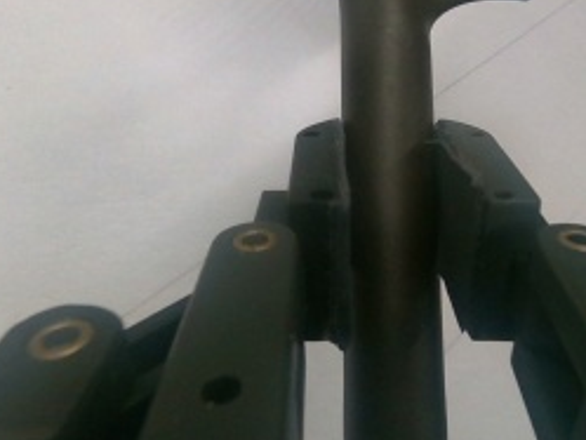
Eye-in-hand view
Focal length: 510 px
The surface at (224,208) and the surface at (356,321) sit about 0.136 metres from each other.
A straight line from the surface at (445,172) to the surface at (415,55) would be 0.025 metres long.
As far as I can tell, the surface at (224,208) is 0.224 metres from the camera.
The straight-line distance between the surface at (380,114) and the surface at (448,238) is 0.028 metres.
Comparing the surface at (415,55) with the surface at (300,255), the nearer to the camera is the surface at (300,255).
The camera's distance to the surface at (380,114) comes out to 0.099 metres.
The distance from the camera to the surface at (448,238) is 0.095 metres.
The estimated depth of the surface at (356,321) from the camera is 0.097 metres.
